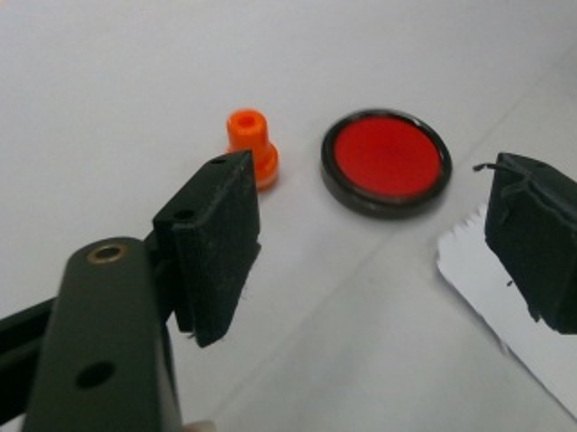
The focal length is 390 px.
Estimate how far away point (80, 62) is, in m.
0.231
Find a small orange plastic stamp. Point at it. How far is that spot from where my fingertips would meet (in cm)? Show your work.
Where the fingertips would meet: pixel (365, 199), depth: about 10.8 cm
Small orange plastic stamp: pixel (246, 125), depth: about 17.4 cm
Forward = object depth - fingertip depth = 17.4 - 10.8 = 6.6 cm
Right of the fingertips: about -5.0 cm
Down from the fingertips: about -3.6 cm
Total distance = sqrt(forward^2 + right^2 + down^2) = sqrt(6.6^2 + (-5.0)^2 + (-3.6)^2) = 9.0 cm
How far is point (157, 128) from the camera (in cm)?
20.9
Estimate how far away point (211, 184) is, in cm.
9.2
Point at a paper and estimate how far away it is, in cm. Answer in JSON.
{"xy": [563, 359], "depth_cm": 16.4}
